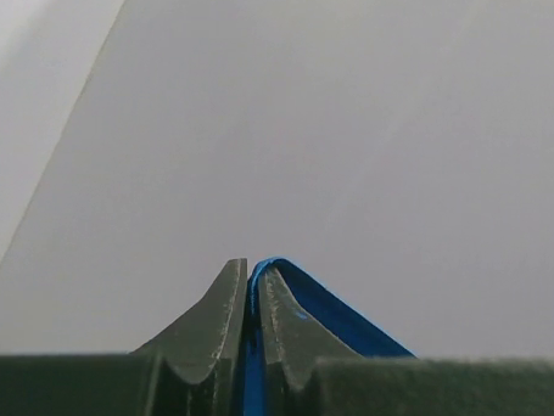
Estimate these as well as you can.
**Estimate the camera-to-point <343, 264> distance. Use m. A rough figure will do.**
0.69 meters

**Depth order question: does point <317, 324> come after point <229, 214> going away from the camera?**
No

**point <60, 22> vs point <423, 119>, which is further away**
Point <423, 119>

